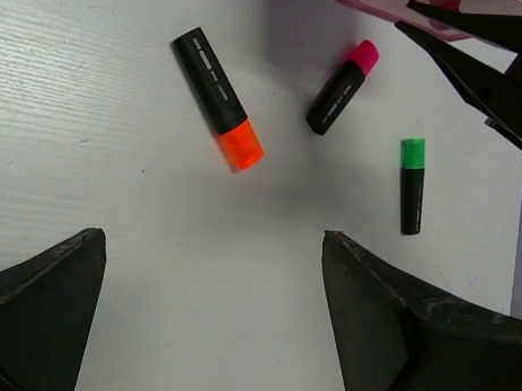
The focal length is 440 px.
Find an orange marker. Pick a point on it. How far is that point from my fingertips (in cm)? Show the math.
Where the fingertips would meet: pixel (211, 241), depth ~ 14.9 cm
Orange marker: pixel (219, 115), depth ~ 31.7 cm
Ahead = object depth - fingertip depth = 31.7 - 14.9 = 16.8 cm
Right of the fingertips ~ 0.0 cm
Down from the fingertips ~ -7.1 cm
Total distance = sqrt(ahead**2 + right**2 + down**2) = sqrt(16.8**2 + 0.0**2 + (-7.1)**2) = 18.2 cm
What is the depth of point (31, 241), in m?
0.257
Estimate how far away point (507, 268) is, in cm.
66.6
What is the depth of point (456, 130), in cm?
54.8
